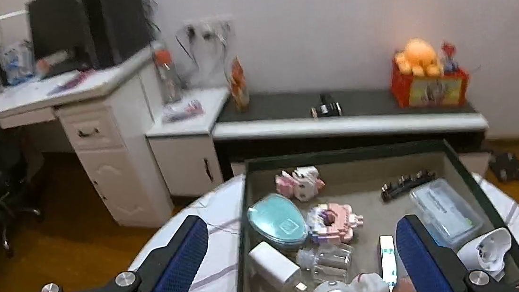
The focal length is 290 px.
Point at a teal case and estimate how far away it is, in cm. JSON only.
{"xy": [277, 222], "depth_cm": 31.1}
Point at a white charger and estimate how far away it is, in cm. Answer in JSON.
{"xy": [272, 266], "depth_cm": 25.8}
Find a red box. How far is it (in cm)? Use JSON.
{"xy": [426, 79], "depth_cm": 115.3}
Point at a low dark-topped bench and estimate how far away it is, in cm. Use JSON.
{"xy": [353, 112], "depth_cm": 120.9}
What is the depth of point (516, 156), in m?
1.496
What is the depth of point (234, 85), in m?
1.226
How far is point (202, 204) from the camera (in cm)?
38.9
